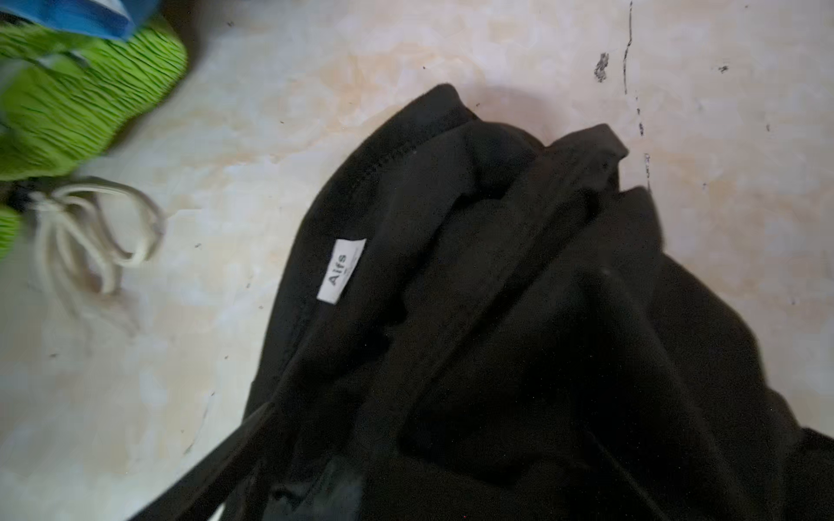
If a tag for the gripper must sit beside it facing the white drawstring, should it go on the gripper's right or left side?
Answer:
left
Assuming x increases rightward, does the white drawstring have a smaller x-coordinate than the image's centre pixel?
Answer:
yes
